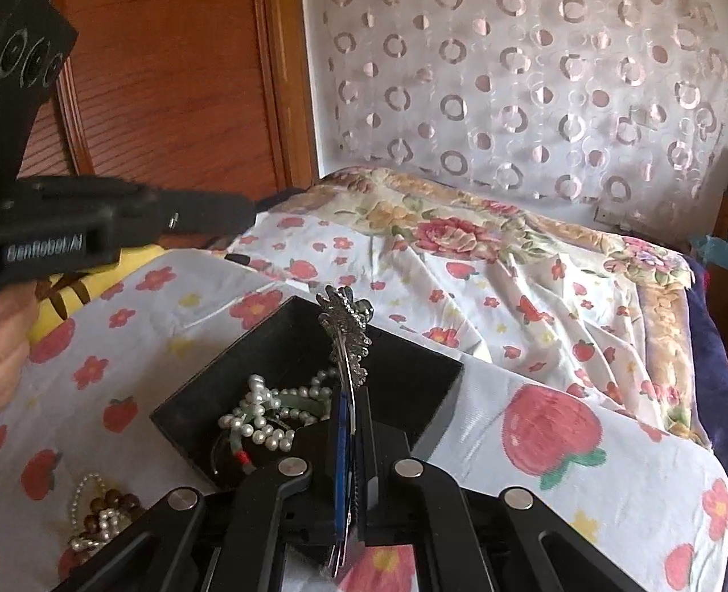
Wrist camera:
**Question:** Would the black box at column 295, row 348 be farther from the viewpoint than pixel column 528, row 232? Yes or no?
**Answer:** No

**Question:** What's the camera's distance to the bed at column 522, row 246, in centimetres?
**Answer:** 92.4 centimetres

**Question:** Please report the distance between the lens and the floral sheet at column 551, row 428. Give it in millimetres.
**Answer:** 204 millimetres

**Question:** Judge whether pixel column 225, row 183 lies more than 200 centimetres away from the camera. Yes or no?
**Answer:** No

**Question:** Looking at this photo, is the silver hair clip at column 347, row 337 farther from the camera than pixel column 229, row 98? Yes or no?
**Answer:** No

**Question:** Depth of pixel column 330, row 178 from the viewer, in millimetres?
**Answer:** 1319 millimetres

